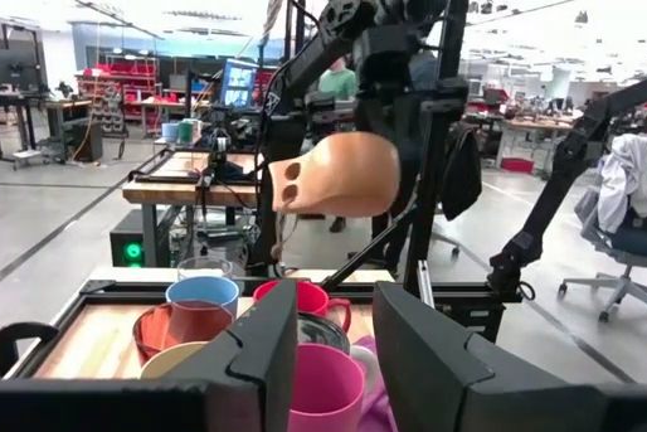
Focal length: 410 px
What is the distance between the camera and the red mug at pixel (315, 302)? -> It's roughly 48.7 cm from the lens.
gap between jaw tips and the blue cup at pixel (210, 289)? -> 38.0 cm in a straight line.
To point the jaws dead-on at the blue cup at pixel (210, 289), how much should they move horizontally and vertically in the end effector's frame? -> It's 11.9 cm left and 16.7 cm down in the gripper's frame.
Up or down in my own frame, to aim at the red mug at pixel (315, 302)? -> Looks like down.
